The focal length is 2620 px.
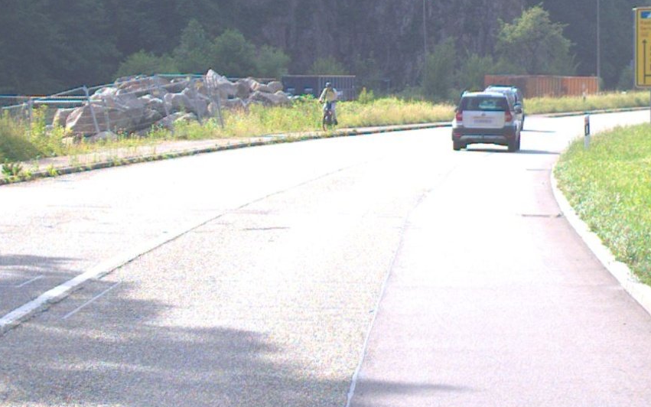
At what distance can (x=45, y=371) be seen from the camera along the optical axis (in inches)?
563

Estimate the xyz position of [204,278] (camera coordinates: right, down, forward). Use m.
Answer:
(-0.98, 0.60, 21.26)

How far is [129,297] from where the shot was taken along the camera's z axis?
754 inches

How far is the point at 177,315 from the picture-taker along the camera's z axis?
1773 cm

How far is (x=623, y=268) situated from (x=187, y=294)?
5.17 meters

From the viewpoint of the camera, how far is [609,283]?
2108cm

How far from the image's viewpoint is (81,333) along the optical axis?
16441 mm

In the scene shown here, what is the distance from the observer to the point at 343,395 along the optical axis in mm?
13392

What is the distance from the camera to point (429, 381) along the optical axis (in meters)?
14.0

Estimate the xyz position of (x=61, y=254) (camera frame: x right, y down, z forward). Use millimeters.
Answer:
(-2384, 458, 23701)

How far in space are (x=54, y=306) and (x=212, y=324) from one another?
5.34 feet

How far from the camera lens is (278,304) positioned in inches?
741

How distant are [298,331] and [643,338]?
86.5 inches

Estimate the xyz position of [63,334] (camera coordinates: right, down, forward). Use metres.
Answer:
(-1.64, 0.81, 16.40)

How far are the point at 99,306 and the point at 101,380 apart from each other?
446cm

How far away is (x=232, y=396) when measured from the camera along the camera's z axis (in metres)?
13.2
